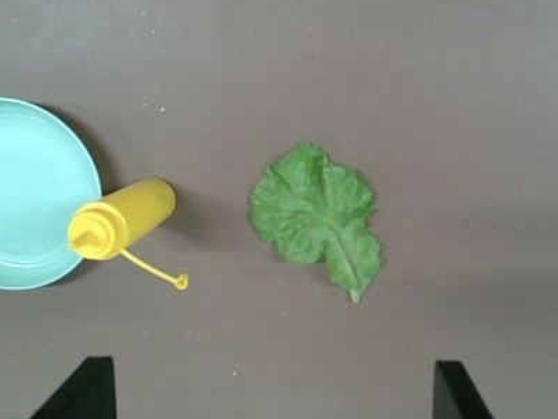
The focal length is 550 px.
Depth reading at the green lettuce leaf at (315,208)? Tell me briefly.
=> Depth: 550 millimeters.
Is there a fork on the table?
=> No, there isn't.
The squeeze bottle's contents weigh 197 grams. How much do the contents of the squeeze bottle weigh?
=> 197 grams
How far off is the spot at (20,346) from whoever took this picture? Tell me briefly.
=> Maybe 630 millimeters.
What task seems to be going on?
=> A gripper seems to be handling or sorting food and kitchen items on a table.
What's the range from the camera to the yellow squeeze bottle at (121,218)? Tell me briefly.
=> Approximately 428 millimeters.
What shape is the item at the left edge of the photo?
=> Round, like a disc
